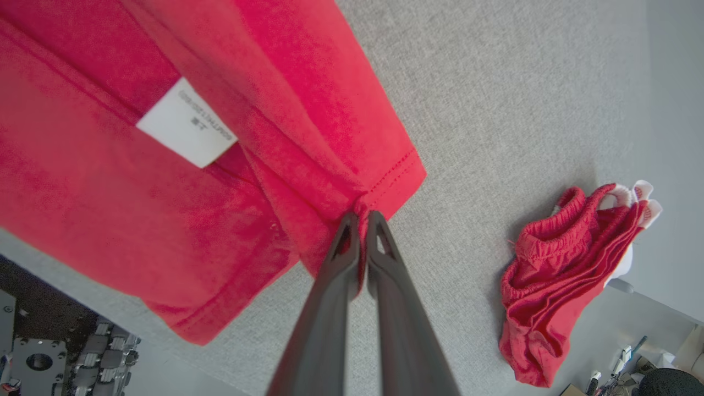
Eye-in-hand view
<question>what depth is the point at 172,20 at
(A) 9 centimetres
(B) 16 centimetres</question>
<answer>A</answer>
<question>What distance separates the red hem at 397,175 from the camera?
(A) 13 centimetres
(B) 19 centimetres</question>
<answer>A</answer>
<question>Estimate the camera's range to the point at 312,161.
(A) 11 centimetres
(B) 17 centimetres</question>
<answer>A</answer>
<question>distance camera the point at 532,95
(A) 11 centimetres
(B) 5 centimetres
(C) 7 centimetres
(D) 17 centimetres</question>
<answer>D</answer>
